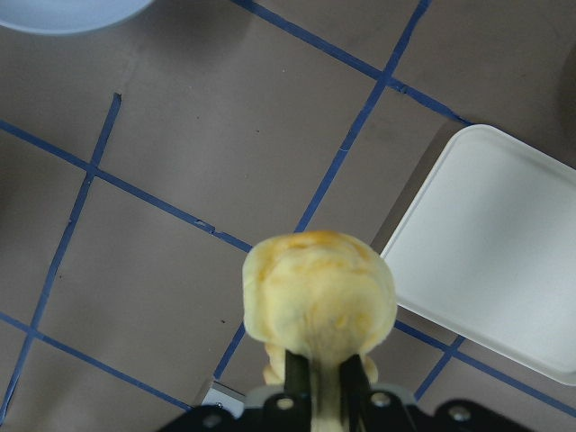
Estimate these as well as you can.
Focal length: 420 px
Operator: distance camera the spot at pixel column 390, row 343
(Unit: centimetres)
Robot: Roughly 51.3 centimetres.
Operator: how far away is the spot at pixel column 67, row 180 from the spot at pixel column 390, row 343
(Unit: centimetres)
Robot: Roughly 43.0 centimetres.
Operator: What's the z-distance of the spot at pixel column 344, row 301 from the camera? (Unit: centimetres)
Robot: Roughly 14.7 centimetres.
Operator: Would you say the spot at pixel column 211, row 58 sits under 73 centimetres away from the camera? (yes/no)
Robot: Yes.
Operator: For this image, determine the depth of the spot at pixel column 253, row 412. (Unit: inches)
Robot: Roughly 4.5 inches.
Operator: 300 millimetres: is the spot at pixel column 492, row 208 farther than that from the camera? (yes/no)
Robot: Yes.
